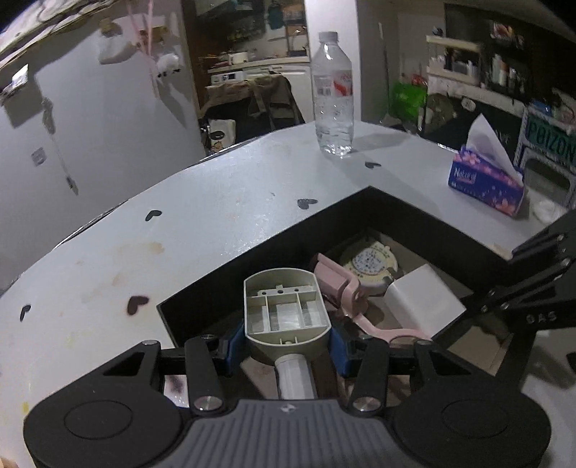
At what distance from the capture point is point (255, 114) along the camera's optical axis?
3.322 ft

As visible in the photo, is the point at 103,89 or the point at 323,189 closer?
the point at 323,189

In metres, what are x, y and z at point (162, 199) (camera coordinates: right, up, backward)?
(-0.197, 0.099, -0.384)

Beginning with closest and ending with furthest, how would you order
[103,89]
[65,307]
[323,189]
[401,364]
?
[401,364] → [65,307] → [323,189] → [103,89]

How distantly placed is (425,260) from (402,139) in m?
0.401

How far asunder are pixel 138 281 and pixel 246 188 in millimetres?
200

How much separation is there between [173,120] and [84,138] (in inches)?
14.52

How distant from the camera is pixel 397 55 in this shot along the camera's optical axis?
1.391 metres

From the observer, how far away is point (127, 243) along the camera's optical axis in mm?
314

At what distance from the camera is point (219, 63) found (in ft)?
7.279

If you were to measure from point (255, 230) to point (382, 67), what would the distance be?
177.0 centimetres

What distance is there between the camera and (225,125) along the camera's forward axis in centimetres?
95.8

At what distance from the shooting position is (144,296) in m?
0.244

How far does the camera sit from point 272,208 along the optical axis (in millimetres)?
331

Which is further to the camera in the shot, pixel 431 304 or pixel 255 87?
pixel 255 87

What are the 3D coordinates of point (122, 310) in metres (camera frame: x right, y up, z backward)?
(-0.166, -0.048, -0.232)

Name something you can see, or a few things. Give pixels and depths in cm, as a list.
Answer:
- beige plastic housing (286, 310): 14.4 cm

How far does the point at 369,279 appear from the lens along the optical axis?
0.690 ft
